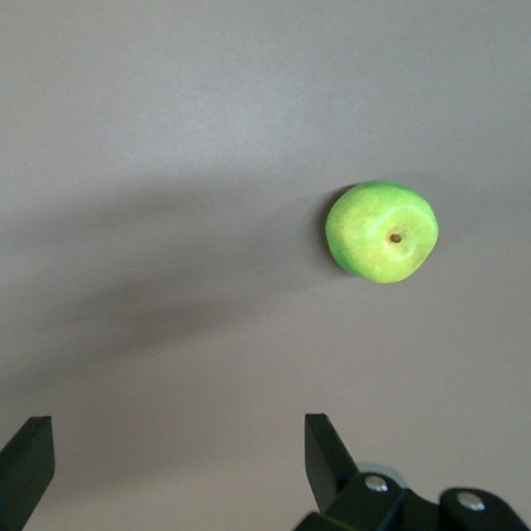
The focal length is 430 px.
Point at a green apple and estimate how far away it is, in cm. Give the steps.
Location: (379, 227)
Edge pixels: (333, 207), (429, 255)
Apparent size = sqrt((429 - 333)**2 + (255 - 207)**2) = 107 px
Real size ~ 8.1 cm
Distance from the camera = focal length * real size / apparent size = 430 * 8.1 / 107 = 32.6 cm
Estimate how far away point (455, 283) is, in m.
0.400
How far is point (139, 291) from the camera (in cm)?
38.9
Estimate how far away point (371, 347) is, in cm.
41.2
